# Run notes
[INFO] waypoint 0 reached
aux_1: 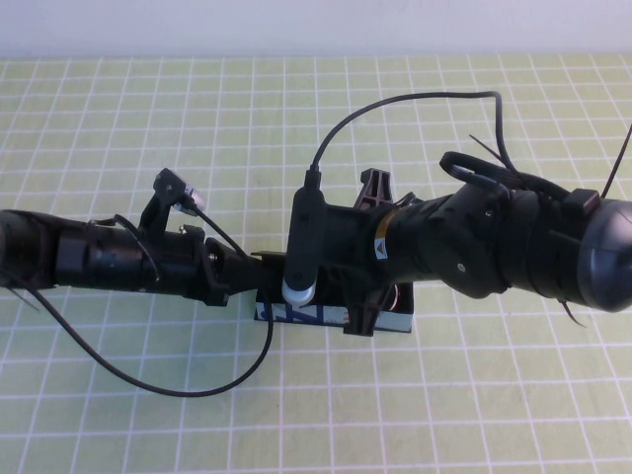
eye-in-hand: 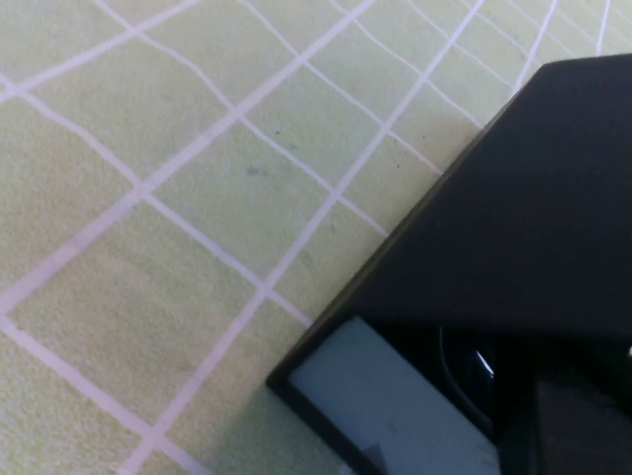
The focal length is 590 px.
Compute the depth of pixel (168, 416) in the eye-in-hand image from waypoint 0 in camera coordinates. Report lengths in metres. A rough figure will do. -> 0.12
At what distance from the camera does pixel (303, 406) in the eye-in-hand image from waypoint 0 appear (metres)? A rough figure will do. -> 0.13
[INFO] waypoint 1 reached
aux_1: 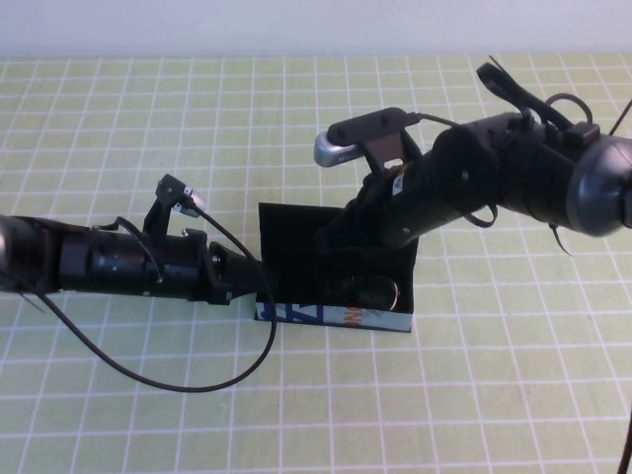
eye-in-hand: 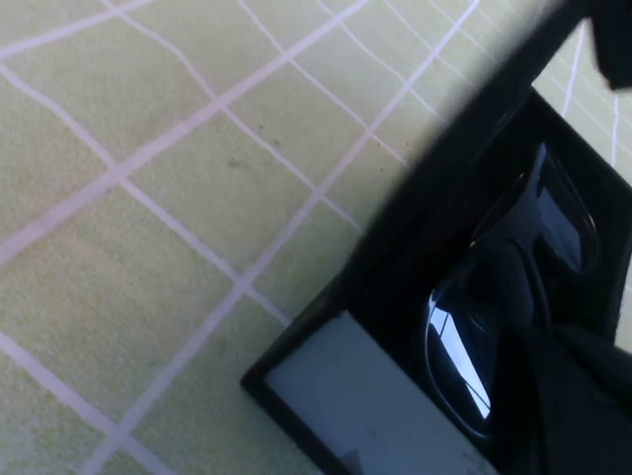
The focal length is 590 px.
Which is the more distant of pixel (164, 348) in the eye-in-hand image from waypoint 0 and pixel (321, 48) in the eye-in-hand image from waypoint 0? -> pixel (321, 48) in the eye-in-hand image from waypoint 0
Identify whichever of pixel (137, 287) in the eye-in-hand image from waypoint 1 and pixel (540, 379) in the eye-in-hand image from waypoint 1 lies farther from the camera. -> pixel (137, 287) in the eye-in-hand image from waypoint 1
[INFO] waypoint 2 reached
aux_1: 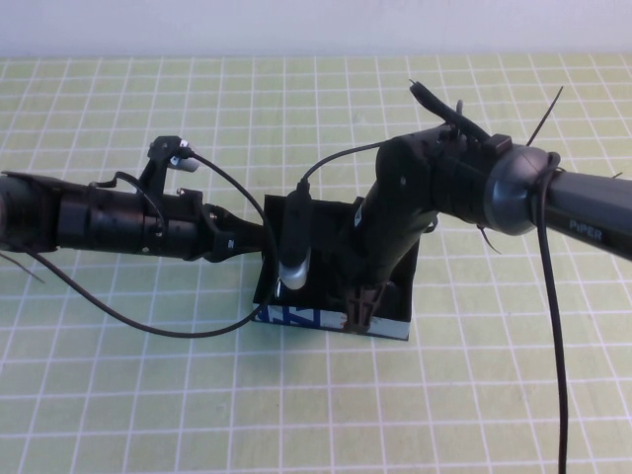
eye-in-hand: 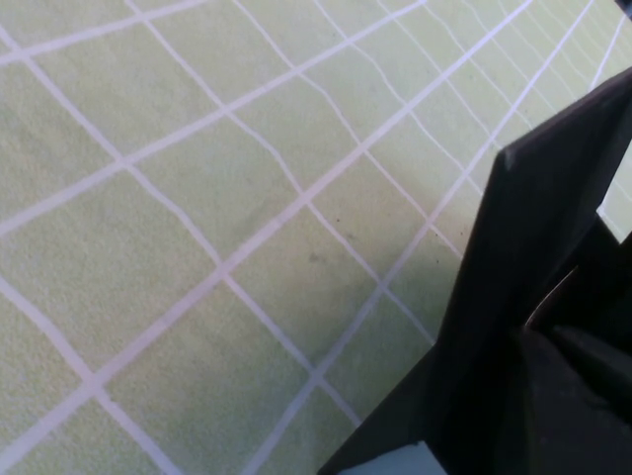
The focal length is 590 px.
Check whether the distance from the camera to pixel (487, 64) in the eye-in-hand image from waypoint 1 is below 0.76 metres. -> yes
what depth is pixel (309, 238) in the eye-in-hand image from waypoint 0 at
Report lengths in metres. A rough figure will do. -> 0.17
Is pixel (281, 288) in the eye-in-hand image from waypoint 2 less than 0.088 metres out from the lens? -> no
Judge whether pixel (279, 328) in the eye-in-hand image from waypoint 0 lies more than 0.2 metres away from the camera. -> no
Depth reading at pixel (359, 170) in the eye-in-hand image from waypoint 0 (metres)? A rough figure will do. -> 0.20
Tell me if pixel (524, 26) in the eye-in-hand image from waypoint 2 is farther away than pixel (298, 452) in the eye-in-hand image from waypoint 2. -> yes
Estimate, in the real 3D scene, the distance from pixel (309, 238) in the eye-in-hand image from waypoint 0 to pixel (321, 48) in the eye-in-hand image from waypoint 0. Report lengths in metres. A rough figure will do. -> 0.09
